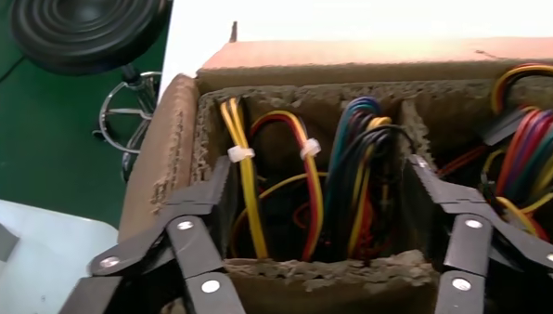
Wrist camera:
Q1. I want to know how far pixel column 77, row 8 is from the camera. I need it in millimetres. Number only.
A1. 874

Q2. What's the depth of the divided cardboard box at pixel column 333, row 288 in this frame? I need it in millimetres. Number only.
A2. 158

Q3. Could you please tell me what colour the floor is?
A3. The floor is green.

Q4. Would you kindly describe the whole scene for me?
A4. A worn cardboard box split into compartments holds bundles of multicoloured cables, some fastened with white ties. The dark jaws of a gripper reach in from the lower part of the view. A round black stool with a metal foot ring stands at the upper left, and there are white surfaces nearby.

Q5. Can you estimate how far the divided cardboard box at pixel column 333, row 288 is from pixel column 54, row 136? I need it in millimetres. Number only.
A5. 1408

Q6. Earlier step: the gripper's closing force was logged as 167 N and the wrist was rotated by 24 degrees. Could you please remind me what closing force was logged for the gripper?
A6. It was 167 N.

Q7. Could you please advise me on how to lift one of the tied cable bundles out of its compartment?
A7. Grip the bundle gently near its tie and lift it slowly straight up, so that it doesn't snag on the other cables or the box walls.

